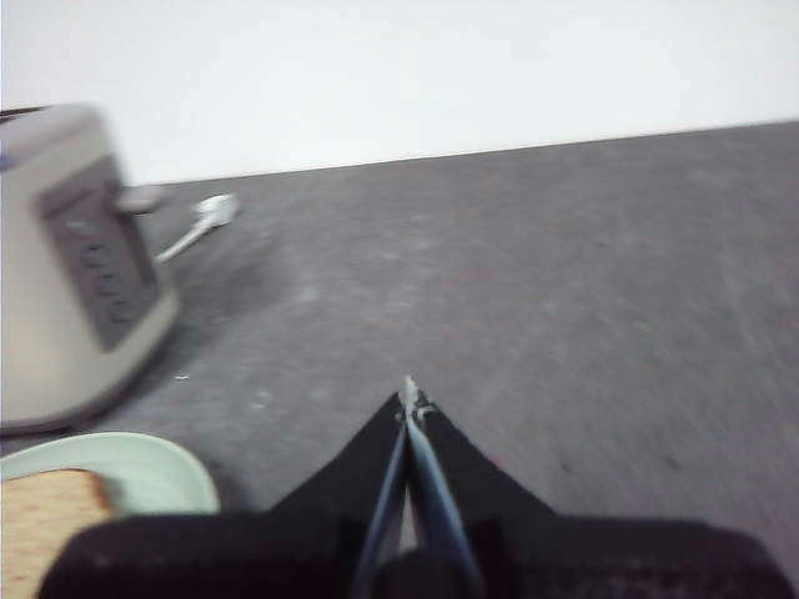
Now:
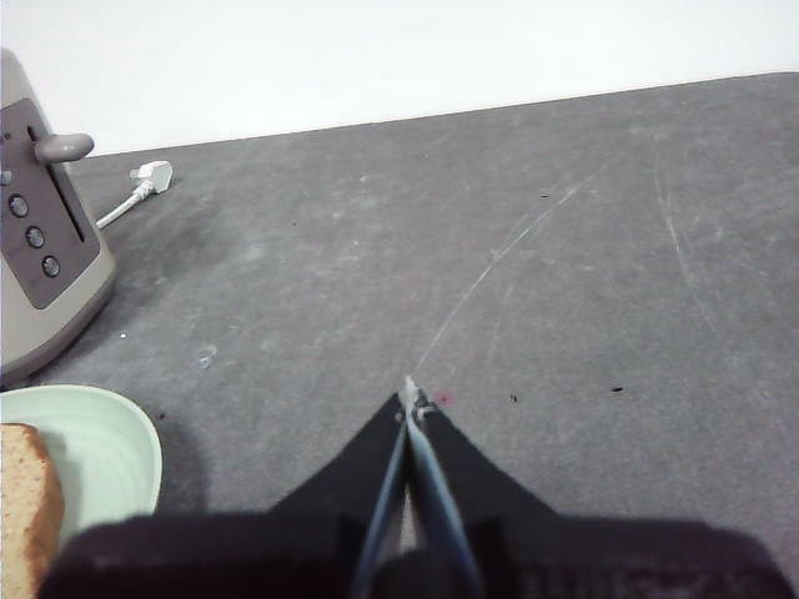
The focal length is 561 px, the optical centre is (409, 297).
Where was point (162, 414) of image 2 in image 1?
[217, 464]
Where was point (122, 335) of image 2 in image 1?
[181, 376]
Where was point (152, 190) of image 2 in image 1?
[214, 224]
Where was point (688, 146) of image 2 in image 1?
[753, 194]
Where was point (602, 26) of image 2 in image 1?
[663, 65]
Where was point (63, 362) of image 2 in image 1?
[126, 402]
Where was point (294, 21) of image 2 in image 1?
[353, 61]
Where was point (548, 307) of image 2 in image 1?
[602, 369]
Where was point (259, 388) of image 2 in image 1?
[309, 441]
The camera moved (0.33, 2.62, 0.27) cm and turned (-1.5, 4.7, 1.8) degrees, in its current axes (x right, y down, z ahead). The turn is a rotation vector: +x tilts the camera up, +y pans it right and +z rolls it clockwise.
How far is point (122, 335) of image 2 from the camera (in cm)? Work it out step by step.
Same point in image 1: (181, 376)
Lens distortion: small
Corrected for the turn = (181, 376) rotated by (1.5, -4.7, -1.8) degrees = (129, 372)
Parallax in y = 372 − 335 = 37 px
Pixels from centre = 372 − 297 = 75 px
Depth = (focal length × move down − pixels from centre × move ahead) / parallax = (561 × 2.62 − 75 × 0.27) / 37 = (1469.82 − 20.25) / 37 = 1449.57 / 37 = 39.2 cm
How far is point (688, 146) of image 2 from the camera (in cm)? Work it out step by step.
Same point in image 1: (753, 194)
Lens distortion: small
Corrected for the turn = (753, 194) rotated by (1.5, -4.7, -1.8) degrees = (691, 174)
Parallax in y = 174 − 146 = 28 px
Pixels from centre = 174 − 297 = -123 px
Depth = (focal length × move down − pixels from centre × move ahead) / parallax = (561 × 2.62 − (-123) × 0.27) / 28 = (1469.82 − (-33.21)) / 28 = 1503.03 / 28 = 53.7 cm
